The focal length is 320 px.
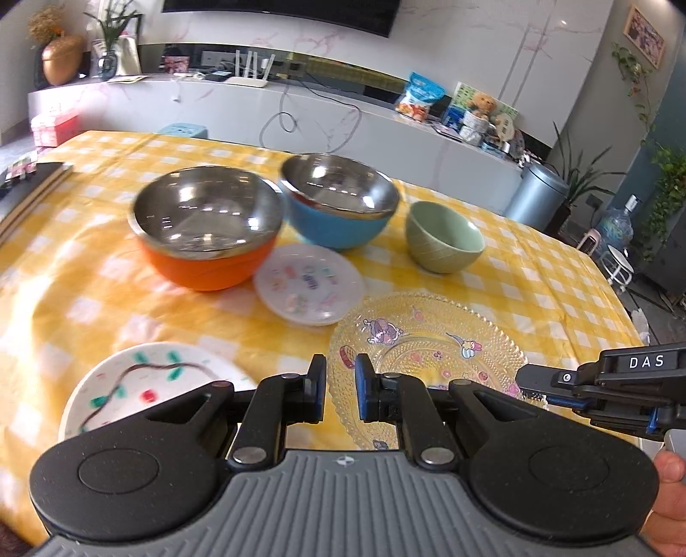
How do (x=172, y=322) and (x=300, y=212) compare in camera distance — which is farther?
(x=300, y=212)

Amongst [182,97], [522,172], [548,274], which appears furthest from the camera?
[522,172]

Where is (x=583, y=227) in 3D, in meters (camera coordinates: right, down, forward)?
(1.821, -0.445, 1.897)

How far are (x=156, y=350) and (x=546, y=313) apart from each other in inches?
17.17

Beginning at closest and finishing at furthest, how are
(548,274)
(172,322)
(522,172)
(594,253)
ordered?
(172,322)
(548,274)
(522,172)
(594,253)

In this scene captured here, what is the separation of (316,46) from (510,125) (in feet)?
3.659

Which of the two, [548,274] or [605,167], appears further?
[605,167]

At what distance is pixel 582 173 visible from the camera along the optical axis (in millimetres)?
1512

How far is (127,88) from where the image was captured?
1.123 metres

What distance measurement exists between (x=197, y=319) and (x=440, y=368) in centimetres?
18.2

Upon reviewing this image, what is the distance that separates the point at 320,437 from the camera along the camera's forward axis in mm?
194

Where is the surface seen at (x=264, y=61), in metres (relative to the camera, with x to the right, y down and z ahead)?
(-0.398, -1.130, 1.279)

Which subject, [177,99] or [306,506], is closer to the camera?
[306,506]

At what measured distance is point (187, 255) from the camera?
0.616 feet

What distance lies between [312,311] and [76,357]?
0.648 ft

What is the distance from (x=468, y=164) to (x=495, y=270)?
1270mm

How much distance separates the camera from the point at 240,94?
122.7 centimetres

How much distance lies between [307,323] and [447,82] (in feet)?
5.469

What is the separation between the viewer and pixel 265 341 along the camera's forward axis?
236mm

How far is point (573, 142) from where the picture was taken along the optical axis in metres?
1.473

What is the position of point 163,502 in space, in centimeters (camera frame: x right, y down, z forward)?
(-3.2, 3.8, 4.0)

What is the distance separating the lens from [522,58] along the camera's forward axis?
1.194 meters

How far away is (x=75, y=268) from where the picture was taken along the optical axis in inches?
8.69
